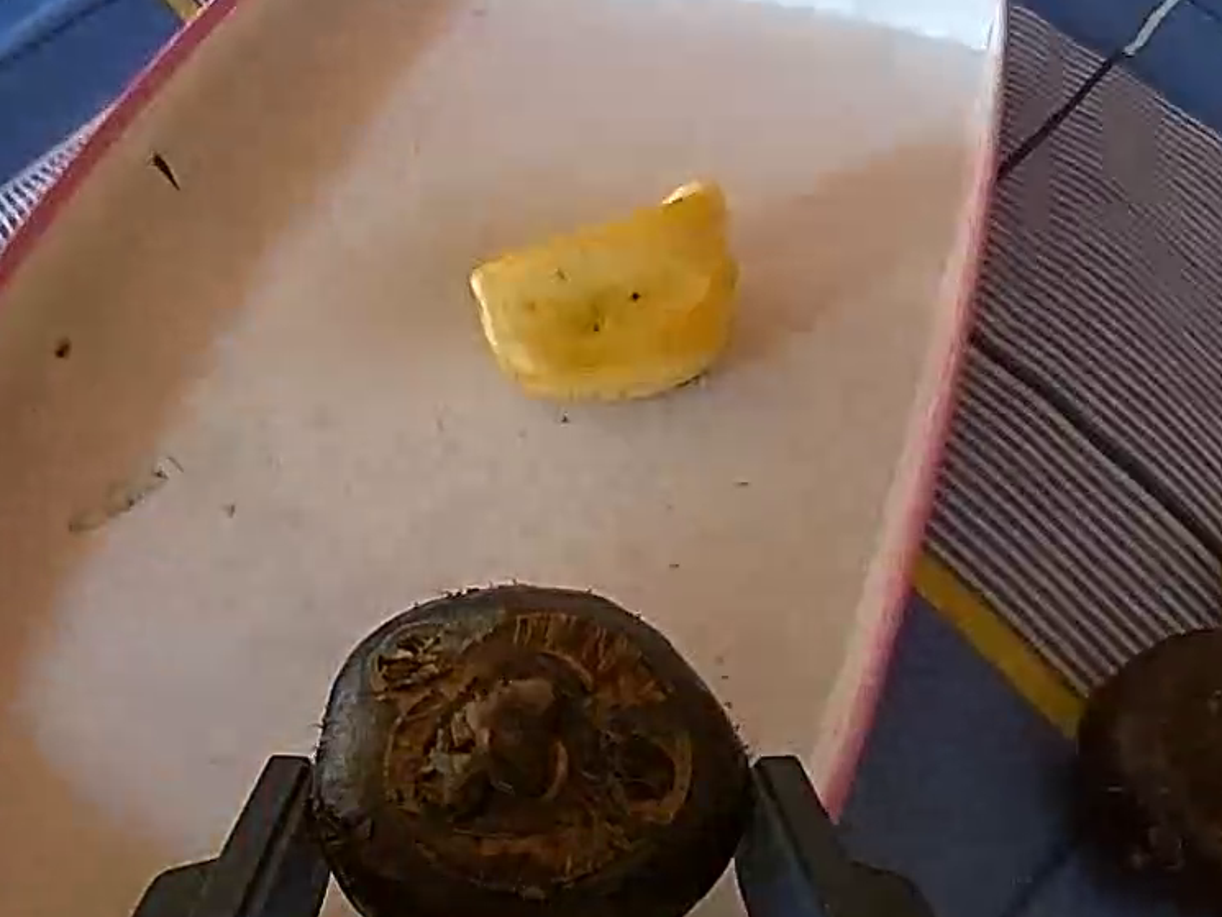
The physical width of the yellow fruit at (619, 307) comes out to 4.3 cm.
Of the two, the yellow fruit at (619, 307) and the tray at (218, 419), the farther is the tray.
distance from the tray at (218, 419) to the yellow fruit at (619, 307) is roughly 8.5 cm
